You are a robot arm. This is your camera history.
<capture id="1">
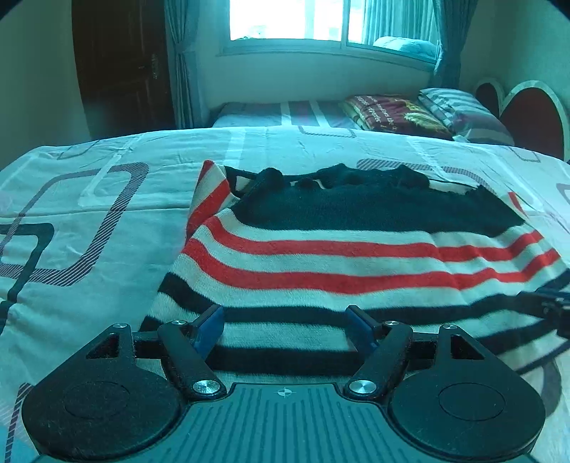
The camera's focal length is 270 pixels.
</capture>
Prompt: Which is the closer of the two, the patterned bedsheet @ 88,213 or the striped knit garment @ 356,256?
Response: the striped knit garment

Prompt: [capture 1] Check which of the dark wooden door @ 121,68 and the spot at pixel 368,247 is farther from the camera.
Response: the dark wooden door @ 121,68

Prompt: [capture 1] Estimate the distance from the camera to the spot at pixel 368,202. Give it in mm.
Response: 262 mm

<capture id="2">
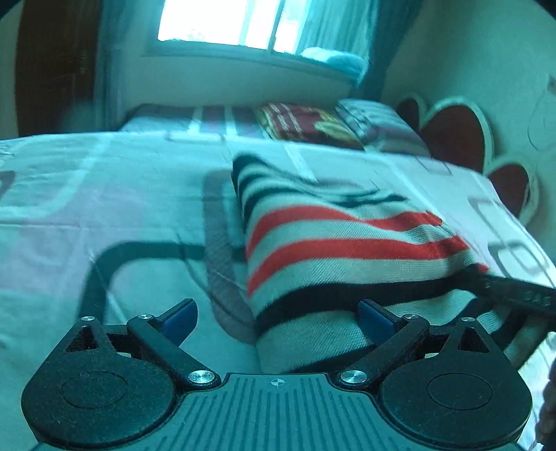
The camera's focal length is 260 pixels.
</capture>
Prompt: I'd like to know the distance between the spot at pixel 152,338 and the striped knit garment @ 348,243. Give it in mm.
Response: 135 mm

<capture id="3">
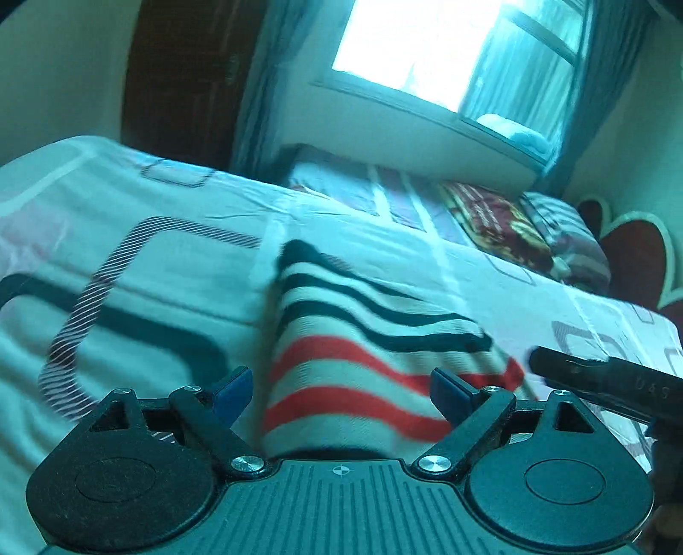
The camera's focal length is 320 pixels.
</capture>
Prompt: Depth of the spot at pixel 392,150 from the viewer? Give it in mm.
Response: 1651 mm

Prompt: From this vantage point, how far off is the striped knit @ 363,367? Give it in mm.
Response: 181 mm

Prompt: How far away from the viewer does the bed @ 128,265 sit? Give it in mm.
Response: 233 mm

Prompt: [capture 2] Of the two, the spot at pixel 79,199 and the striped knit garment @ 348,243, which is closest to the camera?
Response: the striped knit garment @ 348,243

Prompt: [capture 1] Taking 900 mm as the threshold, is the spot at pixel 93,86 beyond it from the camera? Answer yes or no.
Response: yes

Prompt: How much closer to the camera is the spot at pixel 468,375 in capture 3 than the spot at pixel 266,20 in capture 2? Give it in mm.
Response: 1163 mm

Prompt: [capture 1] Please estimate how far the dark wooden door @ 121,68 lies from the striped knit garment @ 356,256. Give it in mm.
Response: 2100 mm

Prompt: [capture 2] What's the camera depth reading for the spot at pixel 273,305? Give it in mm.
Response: 152 mm

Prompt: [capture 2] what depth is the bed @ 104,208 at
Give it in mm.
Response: 232 mm

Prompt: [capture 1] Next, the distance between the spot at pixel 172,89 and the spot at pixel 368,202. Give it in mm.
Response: 1782 mm

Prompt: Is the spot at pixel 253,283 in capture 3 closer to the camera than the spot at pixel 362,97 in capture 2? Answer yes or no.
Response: yes

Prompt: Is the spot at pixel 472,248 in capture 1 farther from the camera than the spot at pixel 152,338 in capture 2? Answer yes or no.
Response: yes

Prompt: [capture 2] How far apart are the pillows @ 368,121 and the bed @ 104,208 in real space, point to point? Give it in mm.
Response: 1472 mm

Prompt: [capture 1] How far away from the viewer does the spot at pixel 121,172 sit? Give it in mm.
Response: 354 mm

